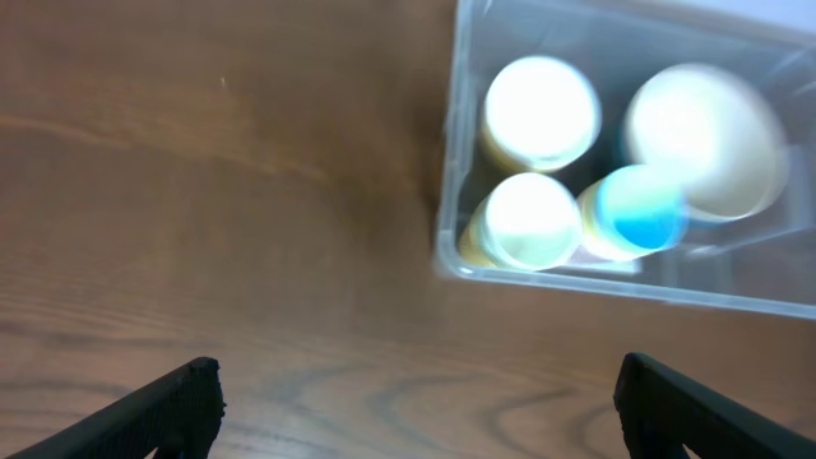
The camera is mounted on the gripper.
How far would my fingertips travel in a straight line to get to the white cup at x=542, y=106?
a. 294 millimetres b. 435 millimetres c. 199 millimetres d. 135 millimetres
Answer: b
